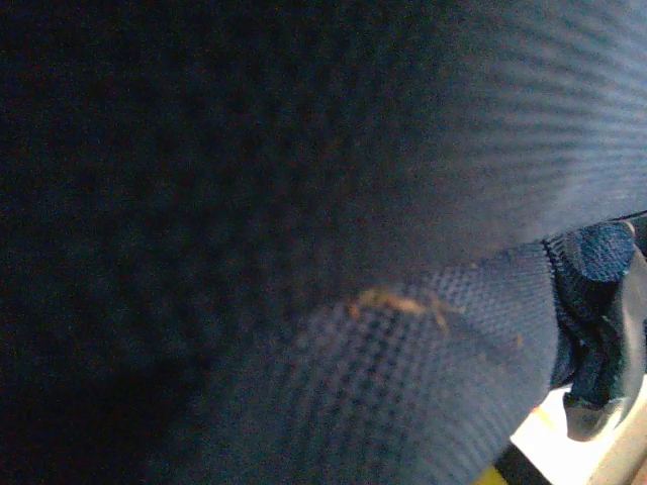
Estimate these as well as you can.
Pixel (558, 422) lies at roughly 20.4 centimetres from the camera.
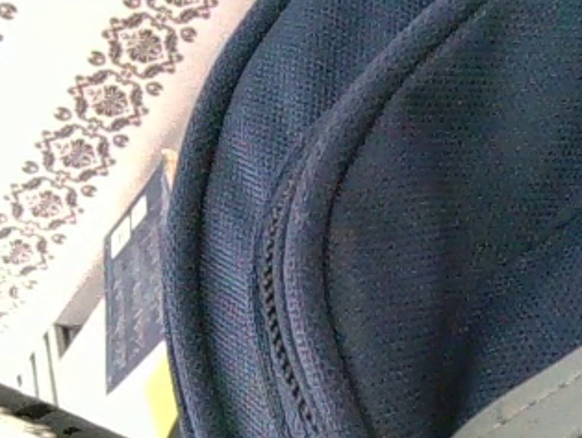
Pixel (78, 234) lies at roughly 75.8 centimetres from the camera.
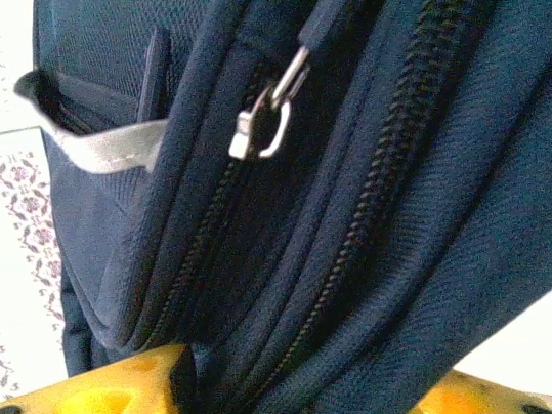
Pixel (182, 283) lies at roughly 8.0 centimetres from the camera.
